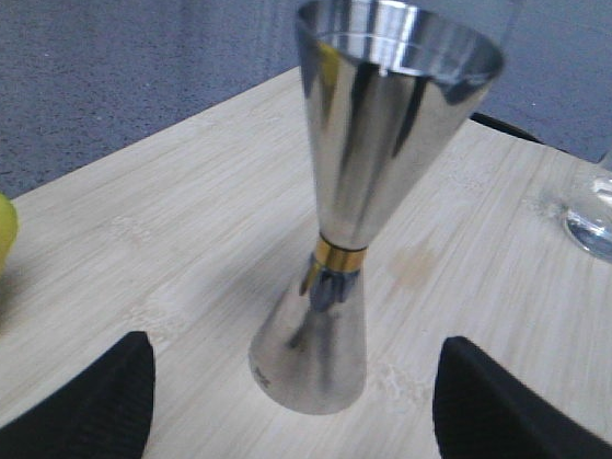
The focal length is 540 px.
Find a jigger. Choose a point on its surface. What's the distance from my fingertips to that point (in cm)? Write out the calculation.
Where the fingertips would meet: pixel (297, 372), depth ≈ 11.6 cm
Jigger: pixel (394, 76), depth ≈ 10.0 cm
Forward = object depth - fingertip depth = 10.0 - 11.6 = -1.6 cm
Right of the fingertips ≈ 1.8 cm
Down from the fingertips ≈ -5.9 cm
Straight-line distance = sqrt(forward^2 + right^2 + down^2) = sqrt((-1.6)^2 + 1.8^2 + (-5.9)^2) = 6.4 cm
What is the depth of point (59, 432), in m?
0.075
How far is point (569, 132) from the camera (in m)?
0.432
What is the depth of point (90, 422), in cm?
8.0
